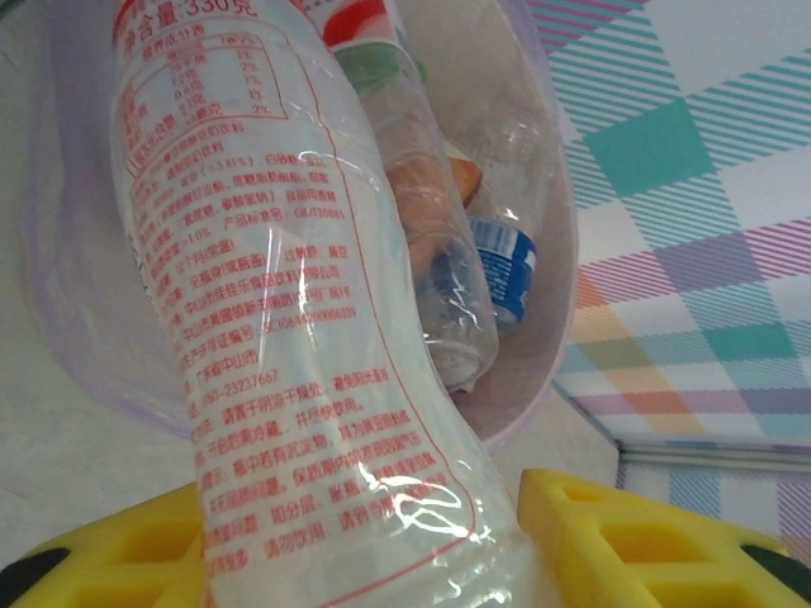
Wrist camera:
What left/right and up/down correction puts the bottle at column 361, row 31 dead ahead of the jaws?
Aiming the tool tip at the bottle at column 361, row 31 without moving forward requires 1.4 centimeters left and 8.4 centimeters up.

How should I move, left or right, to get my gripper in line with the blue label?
The blue label lies to the gripper's right.

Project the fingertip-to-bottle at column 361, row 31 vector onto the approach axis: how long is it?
The approach depth from the fingertips to the bottle at column 361, row 31 is about 14.6 centimeters.

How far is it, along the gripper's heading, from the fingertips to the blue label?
The forward distance from the fingertips along the tool axis to the blue label is 17.7 centimeters.

